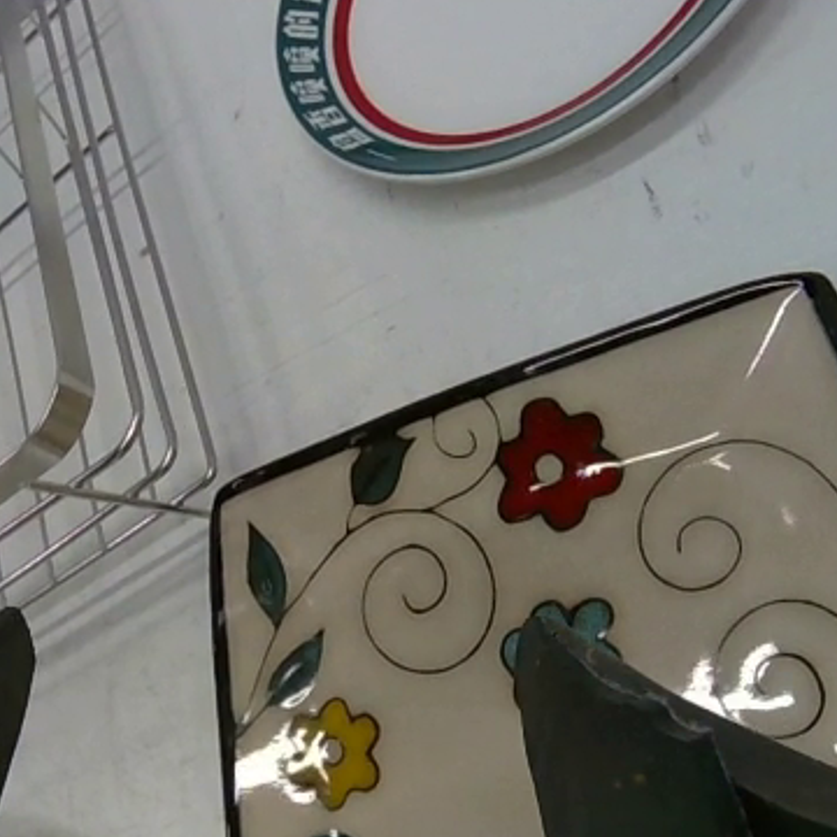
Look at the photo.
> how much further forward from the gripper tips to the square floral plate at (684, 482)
90mm
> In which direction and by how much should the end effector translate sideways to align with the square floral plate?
Right: 110mm
